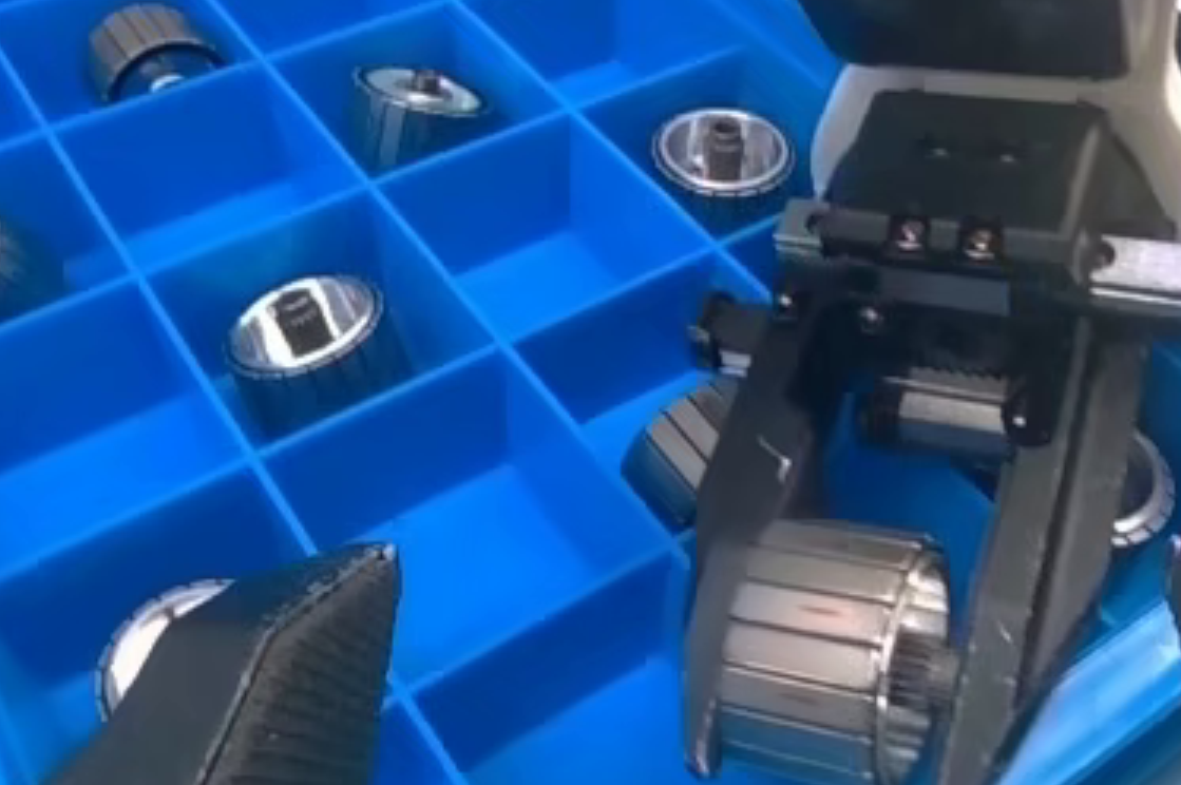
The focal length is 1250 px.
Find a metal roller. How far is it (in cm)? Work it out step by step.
Pixel: (831, 688)
Edges: (808, 783), (872, 526)
Size in pixels = √((872 - 808)² + (783 - 526)²) = 265 px
True size ≈ 3.5 cm
Distance from the camera = focal length · true size / size in pixels = 1250 · 3.5 / 265 = 16.5 cm
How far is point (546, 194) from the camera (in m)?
0.296
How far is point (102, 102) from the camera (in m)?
0.307
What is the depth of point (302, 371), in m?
0.250
